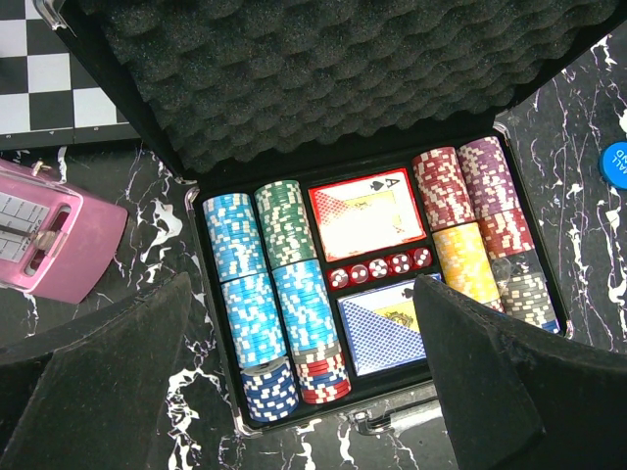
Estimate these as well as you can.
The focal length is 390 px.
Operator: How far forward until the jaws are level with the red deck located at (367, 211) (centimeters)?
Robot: Approx. 15.3 centimeters
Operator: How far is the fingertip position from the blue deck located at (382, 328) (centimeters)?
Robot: Approx. 19.0 centimeters
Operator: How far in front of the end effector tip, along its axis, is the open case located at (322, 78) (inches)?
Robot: Approx. 5.6 inches
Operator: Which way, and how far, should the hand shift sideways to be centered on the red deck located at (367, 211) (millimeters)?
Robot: Right by 55 millimeters
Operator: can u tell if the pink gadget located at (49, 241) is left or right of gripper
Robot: Left
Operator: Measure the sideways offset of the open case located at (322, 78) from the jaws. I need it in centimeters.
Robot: Right by 1.1 centimeters
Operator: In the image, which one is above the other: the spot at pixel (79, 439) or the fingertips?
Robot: The fingertips
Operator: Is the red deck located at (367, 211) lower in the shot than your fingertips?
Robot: No
